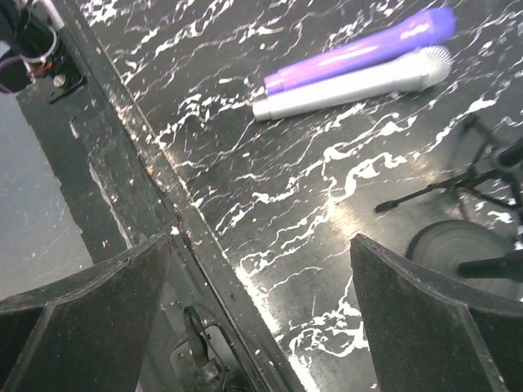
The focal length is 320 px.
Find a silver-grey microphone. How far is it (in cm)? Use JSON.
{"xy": [423, 67], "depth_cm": 36.0}
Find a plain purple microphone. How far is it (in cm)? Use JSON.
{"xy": [429, 28], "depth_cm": 37.0}
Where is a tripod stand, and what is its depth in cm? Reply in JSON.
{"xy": [500, 163], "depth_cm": 26.8}
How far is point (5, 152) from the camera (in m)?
0.485
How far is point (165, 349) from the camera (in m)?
0.377
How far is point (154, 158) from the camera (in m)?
0.445
